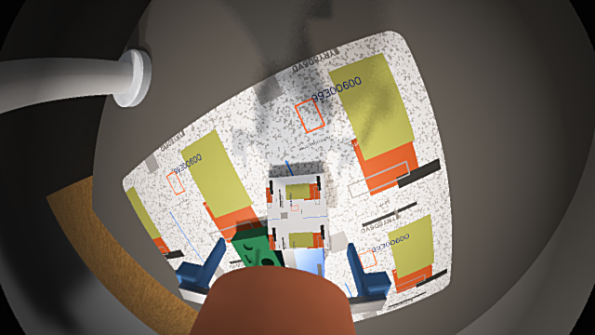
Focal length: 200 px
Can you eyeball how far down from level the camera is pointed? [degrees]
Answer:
73°
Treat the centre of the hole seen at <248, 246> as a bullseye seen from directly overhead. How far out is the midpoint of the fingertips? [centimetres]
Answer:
8.5 centimeters
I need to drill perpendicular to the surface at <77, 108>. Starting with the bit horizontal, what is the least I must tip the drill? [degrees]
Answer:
0°
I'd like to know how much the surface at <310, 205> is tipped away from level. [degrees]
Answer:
27°
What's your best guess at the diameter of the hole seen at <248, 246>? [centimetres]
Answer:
1.3 centimeters
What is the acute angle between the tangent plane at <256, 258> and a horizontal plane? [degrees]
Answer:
1°
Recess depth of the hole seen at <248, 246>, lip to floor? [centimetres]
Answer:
0.3 centimeters
